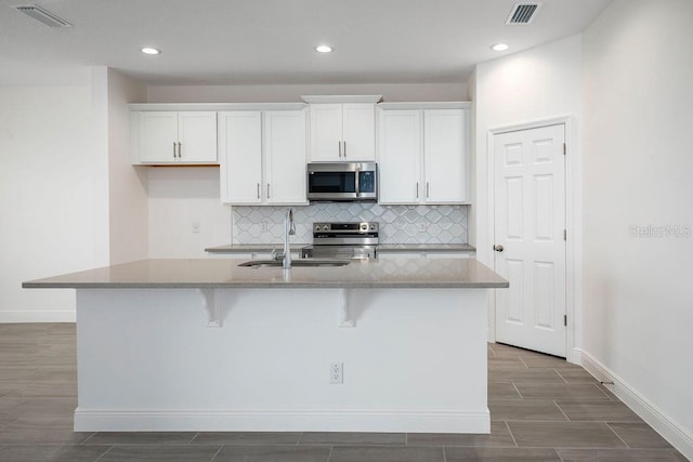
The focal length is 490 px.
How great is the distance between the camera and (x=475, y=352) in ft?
8.48

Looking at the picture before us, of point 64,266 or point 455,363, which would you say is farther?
point 64,266

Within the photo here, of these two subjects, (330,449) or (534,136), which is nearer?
(330,449)

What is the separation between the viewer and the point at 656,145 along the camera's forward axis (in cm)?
270

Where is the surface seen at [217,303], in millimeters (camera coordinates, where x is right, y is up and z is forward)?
(-694, -389, 2619)

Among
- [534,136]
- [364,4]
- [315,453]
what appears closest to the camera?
[315,453]

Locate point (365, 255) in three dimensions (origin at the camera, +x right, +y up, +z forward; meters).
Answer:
(0.18, -0.24, 4.76)

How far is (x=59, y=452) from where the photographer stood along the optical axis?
244 cm

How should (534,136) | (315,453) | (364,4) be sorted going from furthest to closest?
(534,136) → (364,4) → (315,453)

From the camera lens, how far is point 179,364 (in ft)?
8.70

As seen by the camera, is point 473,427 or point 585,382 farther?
point 585,382

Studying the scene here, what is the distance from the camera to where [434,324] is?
8.50ft

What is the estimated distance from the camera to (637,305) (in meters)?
2.93

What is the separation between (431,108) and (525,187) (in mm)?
1278

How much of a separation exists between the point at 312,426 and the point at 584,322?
2388 mm

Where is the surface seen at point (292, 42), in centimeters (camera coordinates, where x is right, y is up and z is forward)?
(-44, 155, 402)

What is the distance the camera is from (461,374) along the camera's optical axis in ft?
8.50

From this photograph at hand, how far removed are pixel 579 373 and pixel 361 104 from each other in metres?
3.10

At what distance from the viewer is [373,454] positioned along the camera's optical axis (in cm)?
236

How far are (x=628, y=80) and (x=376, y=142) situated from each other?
2.37 m

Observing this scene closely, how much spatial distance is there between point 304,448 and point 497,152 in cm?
310

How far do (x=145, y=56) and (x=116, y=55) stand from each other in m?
0.25

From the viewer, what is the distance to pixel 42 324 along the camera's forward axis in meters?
5.30
